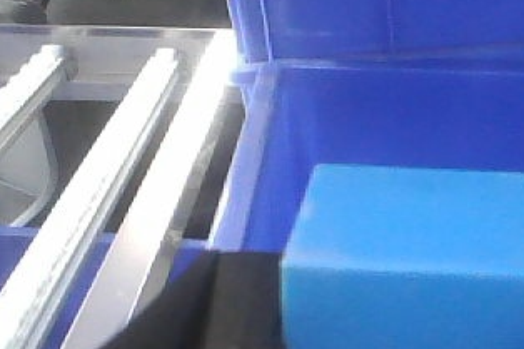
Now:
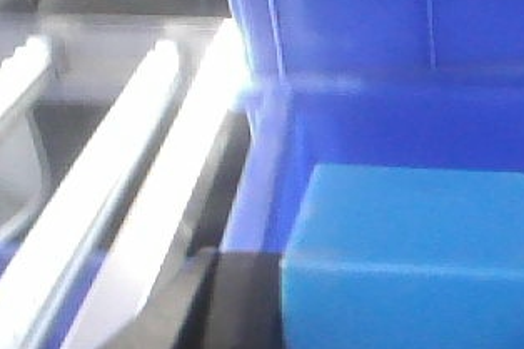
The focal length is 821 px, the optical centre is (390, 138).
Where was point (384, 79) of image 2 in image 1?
[354, 62]
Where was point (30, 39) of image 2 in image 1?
[43, 47]
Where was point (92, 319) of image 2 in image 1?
[118, 259]
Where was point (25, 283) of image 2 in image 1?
[56, 240]
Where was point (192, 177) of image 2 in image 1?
[194, 154]
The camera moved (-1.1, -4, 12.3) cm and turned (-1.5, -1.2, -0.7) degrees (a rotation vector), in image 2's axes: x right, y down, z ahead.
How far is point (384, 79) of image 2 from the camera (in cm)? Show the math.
In image 1: (354, 62)
Lens distortion: small
Corrected for the turn = (354, 62) rotated by (1.5, 1.2, 0.7) degrees = (372, 40)
Disparity in y = 40 - 79 = -39 px
Pixels from centre = 40 - 138 = -98 px
Depth = (focal length * move down - pixels from centre * move ahead) / disparity = (821 * (-4) - (-98) * 12.3) / (-39) = (-3284 - (-1205.4)) / (-39) = -2078.6 / (-39) = 53.3 cm
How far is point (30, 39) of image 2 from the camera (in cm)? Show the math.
In image 1: (43, 47)
Lens distortion: small
Corrected for the turn = (43, 47) rotated by (1.5, 1.2, 0.7) degrees = (63, 22)
Disparity in x = 63 - 30 = 33 px
Pixels from centre = 63 - 390 = -327 px
Depth = (focal length * move right - pixels from centre * move ahead) / disparity = (821 * (-1.1) - (-327) * 12.3) / 33 = (-903.1 - (-4022.1)) / 33 = 3119 / 33 = 94.5 cm
